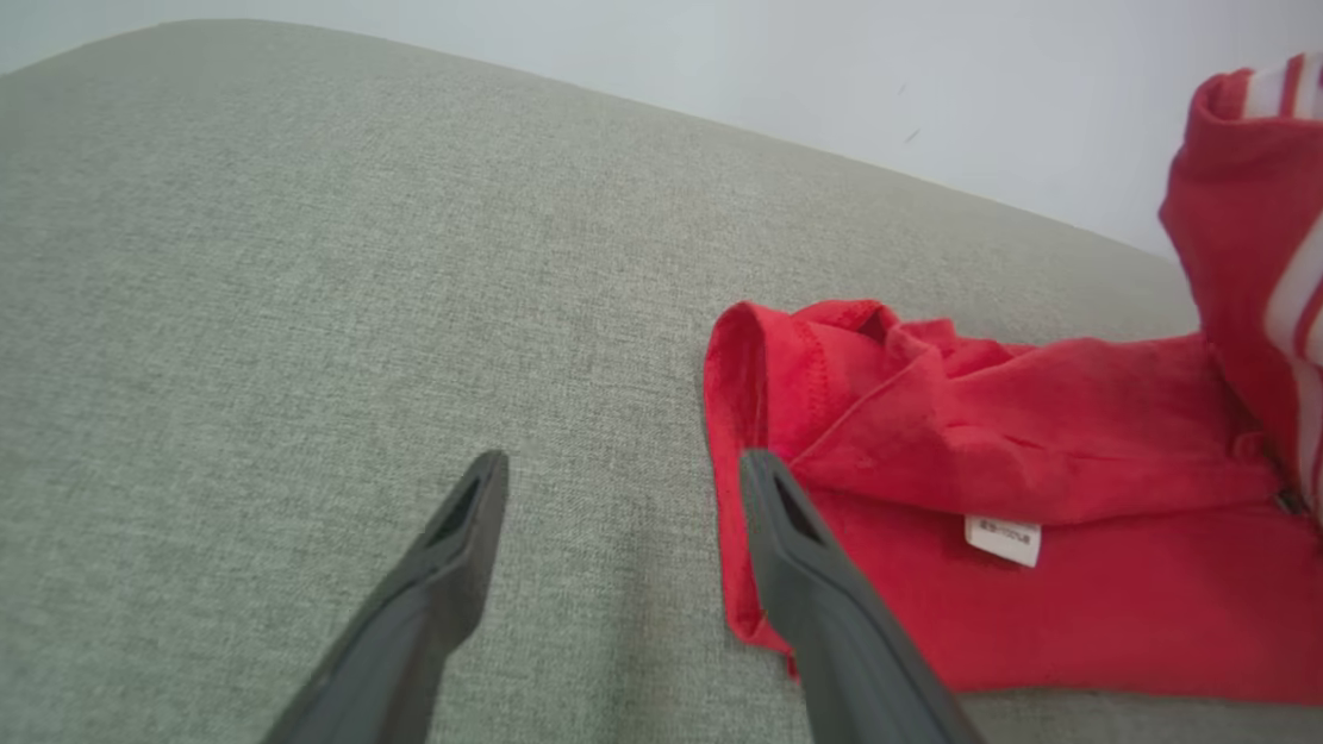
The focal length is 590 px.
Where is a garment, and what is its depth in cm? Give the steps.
Location: (1084, 436)
Edge pixels: (1035, 684), (1048, 345)
Span in the image = √((1048 − 1035)² + (684 − 345)²) = 339 px
Physical span ≈ 9.4 cm
Depth = focal length × physical span / span in the image = 590 × 9.4 / 339 = 16.4 cm
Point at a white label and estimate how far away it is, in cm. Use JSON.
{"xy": [1004, 537], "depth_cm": 15.5}
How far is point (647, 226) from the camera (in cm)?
23.1
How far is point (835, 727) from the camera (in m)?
0.067
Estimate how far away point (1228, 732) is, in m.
0.156
